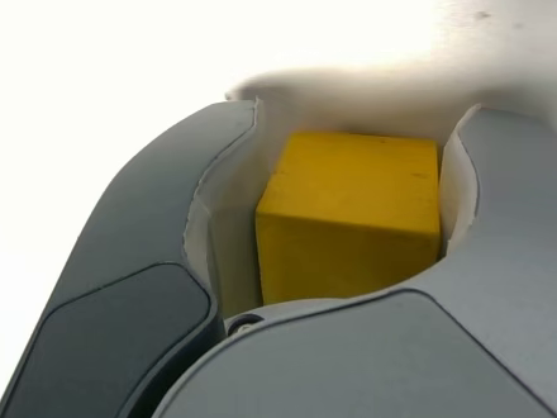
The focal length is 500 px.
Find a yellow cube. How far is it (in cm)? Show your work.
Pixel: (351, 214)
Endpoints: (256, 219), (439, 215)
Size in pixels = sqrt((439 - 256)^2 + (219 - 215)^2) = 183 px
True size: about 4.0 cm
Depth = focal length * true size / size in pixels = 500 * 4.0 / 183 = 10.9 cm
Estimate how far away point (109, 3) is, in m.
0.144
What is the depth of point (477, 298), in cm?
6.3
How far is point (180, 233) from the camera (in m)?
0.082
